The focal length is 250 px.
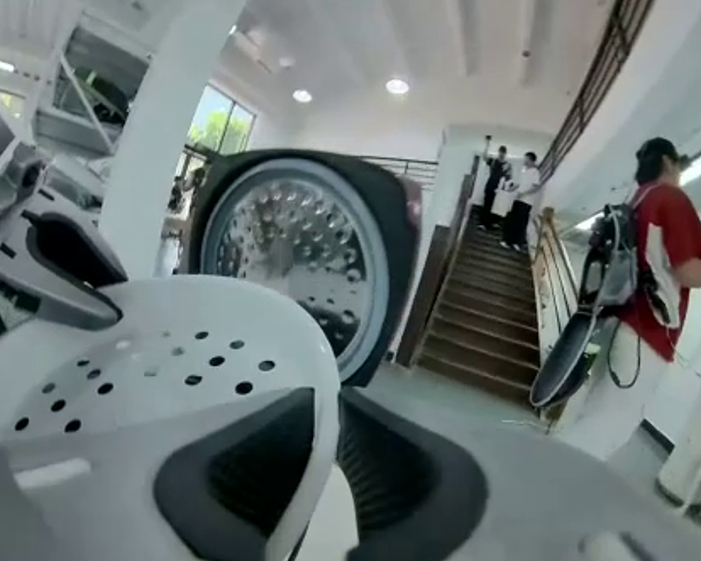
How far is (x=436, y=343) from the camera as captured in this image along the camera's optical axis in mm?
2446

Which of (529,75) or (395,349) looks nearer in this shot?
(395,349)

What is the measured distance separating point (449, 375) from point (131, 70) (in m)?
3.111

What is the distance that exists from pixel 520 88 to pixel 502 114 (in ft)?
2.605

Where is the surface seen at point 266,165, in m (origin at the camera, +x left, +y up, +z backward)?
(0.080, 0.111, -0.223)

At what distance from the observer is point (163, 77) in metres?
0.733

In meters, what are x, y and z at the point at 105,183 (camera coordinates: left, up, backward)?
(1.186, 0.453, -0.870)

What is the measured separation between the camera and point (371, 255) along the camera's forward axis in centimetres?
19.2

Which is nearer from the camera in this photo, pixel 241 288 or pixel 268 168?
pixel 241 288

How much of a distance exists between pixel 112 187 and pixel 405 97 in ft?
21.267

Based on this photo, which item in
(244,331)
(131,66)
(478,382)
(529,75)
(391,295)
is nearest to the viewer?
(244,331)

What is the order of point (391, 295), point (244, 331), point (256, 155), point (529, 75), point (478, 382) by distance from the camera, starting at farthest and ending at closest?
1. point (529, 75)
2. point (478, 382)
3. point (256, 155)
4. point (391, 295)
5. point (244, 331)

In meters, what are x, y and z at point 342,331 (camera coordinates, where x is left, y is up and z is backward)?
(0.006, -0.043, -0.216)

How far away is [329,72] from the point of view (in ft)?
16.400

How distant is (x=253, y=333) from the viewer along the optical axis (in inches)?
5.98

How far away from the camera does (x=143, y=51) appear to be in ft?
2.351

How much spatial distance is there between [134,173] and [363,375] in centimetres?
120.7

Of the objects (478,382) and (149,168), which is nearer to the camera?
(149,168)

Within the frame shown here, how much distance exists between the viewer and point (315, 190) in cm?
20.7

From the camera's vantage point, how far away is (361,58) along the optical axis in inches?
178.43

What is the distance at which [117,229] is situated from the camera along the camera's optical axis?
81.4 centimetres

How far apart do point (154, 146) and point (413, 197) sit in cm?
121.3

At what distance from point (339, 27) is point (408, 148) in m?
3.024
